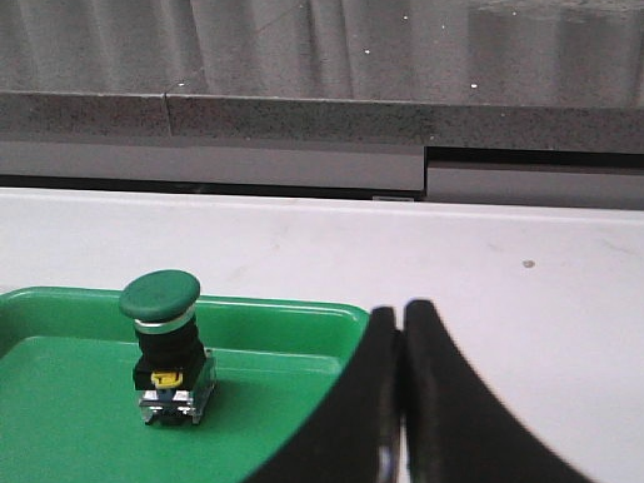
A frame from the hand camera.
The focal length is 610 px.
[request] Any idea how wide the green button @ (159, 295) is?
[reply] 36 mm
